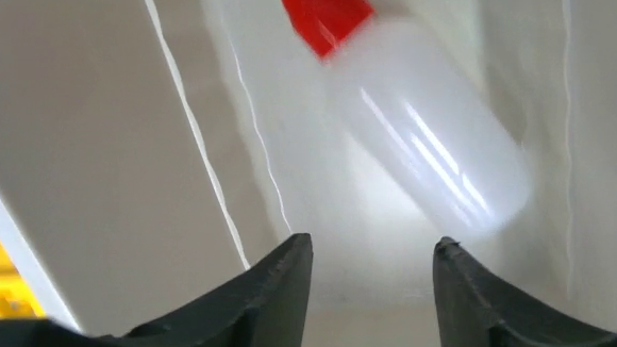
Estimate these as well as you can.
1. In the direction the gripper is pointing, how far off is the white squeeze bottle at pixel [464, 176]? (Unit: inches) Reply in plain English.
The approach depth from the fingertips to the white squeeze bottle at pixel [464, 176] is about 2.2 inches.
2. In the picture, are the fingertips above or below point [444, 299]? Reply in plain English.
In the picture, the fingertips are above point [444, 299].
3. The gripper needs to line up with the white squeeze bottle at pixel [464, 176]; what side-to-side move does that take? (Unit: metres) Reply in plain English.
The horizontal offset in the image from the tool tip to the white squeeze bottle at pixel [464, 176] is 0.042 metres right.
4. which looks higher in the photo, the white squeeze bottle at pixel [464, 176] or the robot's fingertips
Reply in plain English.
In the photo, the white squeeze bottle at pixel [464, 176] appears higher than the robot's fingertips.
